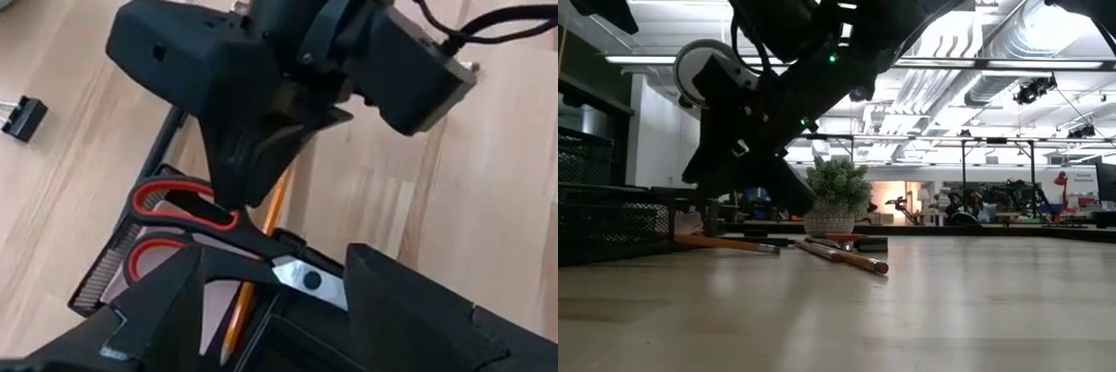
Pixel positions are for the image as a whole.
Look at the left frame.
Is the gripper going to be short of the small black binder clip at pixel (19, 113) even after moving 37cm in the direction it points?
no
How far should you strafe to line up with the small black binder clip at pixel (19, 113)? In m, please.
0.178m left
